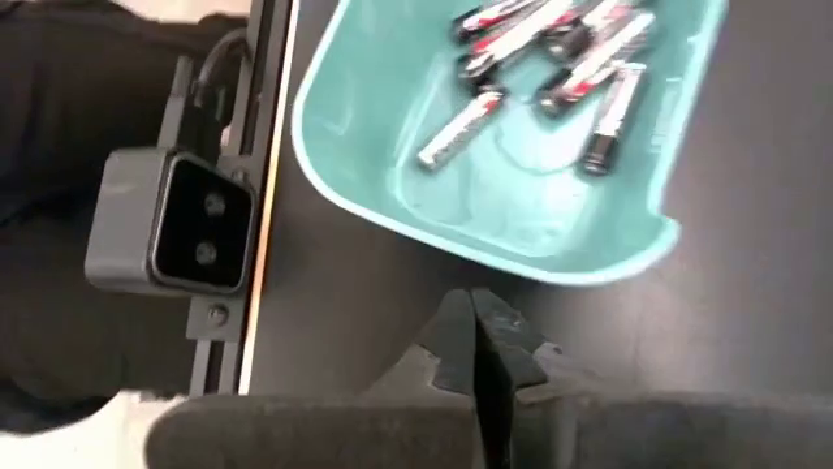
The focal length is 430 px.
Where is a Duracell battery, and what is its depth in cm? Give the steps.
Pixel: (620, 99)
Edges: (593, 175), (634, 64)
Size in pixels = sqrt((634 - 593)^2 + (175 - 64)^2) = 118 px
Actual size: about 4.5 cm
Distance from the camera = focal length * actual size / size in pixels = 430 * 4.5 / 118 = 16.4 cm
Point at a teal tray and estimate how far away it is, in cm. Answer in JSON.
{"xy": [568, 228], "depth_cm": 15.5}
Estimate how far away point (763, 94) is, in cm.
15.7
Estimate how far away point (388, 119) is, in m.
0.165
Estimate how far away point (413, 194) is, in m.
0.169
